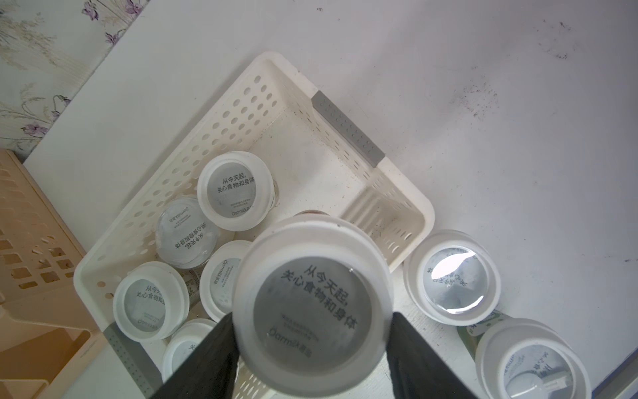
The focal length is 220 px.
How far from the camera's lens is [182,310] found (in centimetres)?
21.4

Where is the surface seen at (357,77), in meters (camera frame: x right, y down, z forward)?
(0.053, -0.138, 0.276)

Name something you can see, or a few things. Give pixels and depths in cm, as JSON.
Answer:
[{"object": "yogurt cup", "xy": [312, 297], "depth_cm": 8.9}, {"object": "white perforated basket", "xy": [221, 114], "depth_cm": 21.9}]

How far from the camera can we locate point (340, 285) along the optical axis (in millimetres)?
87

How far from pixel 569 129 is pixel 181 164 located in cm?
41.0

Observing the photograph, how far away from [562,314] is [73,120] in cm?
66.9

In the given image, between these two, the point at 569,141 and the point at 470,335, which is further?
the point at 569,141

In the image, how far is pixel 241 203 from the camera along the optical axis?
0.688ft

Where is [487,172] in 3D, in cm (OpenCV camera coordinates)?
(19.2, -2.5, 24.9)

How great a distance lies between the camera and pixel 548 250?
0.24m

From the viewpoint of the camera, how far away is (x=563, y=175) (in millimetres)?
238

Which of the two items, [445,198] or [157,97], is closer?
[445,198]

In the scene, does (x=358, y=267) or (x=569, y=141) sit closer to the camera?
(x=358, y=267)

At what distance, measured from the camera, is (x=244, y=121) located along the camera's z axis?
249mm

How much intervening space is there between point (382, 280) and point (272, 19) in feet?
1.11

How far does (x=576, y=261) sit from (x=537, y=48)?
220 mm

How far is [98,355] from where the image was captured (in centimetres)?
30.6

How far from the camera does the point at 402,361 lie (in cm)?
7.8
